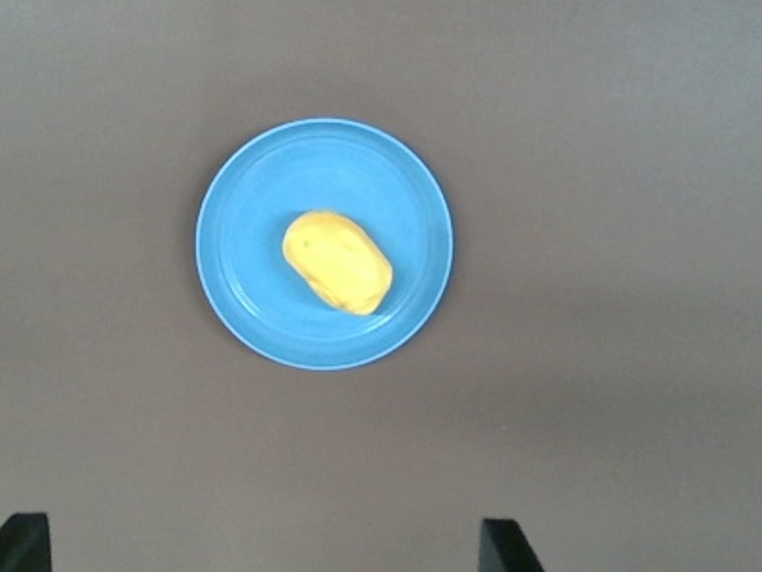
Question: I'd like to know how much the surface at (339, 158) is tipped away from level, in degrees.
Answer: 7

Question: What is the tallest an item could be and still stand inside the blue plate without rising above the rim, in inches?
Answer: 0.6

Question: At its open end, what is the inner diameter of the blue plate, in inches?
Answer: 7.3

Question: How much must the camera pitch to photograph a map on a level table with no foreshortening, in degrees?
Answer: 15

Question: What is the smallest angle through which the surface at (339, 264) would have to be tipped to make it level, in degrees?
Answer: 6

